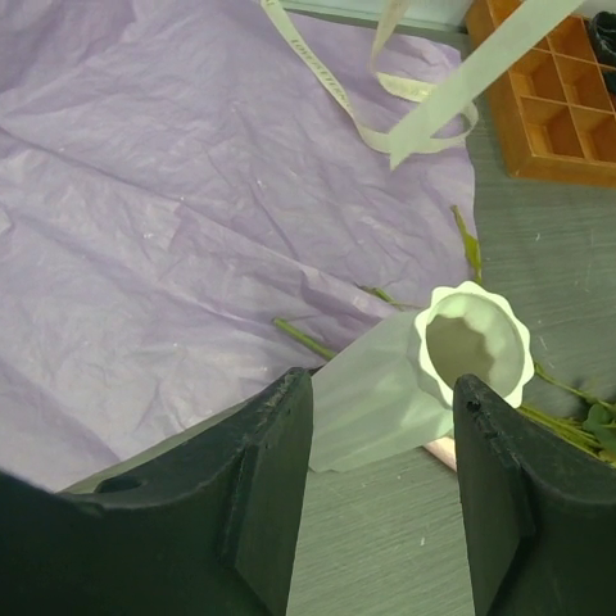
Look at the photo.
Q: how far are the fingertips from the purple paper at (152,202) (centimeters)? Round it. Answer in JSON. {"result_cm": 36}
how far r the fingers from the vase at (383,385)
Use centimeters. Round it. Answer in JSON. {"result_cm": 16}
